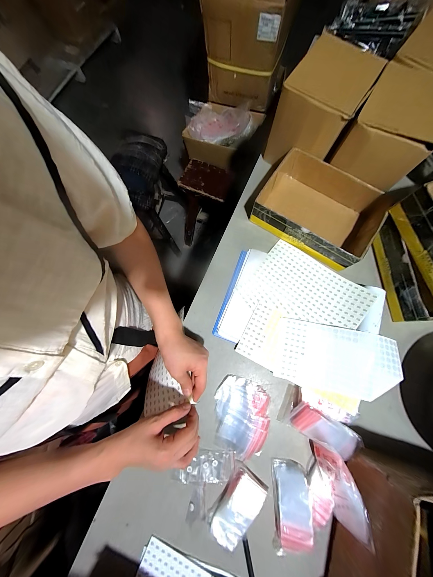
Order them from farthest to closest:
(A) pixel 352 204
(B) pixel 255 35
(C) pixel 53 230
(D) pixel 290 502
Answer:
(B) pixel 255 35 → (A) pixel 352 204 → (D) pixel 290 502 → (C) pixel 53 230

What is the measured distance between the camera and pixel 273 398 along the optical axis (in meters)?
0.397

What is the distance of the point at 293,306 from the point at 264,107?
3.387 ft

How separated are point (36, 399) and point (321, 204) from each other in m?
0.656

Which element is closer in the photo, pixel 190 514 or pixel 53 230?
pixel 53 230

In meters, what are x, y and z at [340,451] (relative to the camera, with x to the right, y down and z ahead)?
(0.220, 0.290, 0.342)

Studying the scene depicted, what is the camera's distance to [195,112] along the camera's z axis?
92.0cm

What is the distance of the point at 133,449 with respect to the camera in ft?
0.929

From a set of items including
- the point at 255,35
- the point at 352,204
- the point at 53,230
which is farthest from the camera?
the point at 255,35

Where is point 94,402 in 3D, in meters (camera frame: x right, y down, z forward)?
(-0.194, 0.181, 0.305)

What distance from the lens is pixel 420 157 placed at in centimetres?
34.0

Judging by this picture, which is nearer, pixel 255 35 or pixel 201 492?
pixel 201 492

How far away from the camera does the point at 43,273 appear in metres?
0.172

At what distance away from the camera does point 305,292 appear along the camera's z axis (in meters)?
0.437

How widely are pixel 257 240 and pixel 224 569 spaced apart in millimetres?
629

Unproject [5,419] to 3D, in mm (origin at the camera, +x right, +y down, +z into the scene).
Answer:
(-195, 122, 178)

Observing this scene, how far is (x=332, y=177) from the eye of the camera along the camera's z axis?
452 millimetres

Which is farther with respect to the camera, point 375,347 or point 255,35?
point 255,35

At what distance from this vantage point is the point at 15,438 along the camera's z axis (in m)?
0.240

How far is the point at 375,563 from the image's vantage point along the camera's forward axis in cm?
27.5

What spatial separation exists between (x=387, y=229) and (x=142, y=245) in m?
0.513

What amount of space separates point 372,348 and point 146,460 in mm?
428

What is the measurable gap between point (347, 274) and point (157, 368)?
0.510m
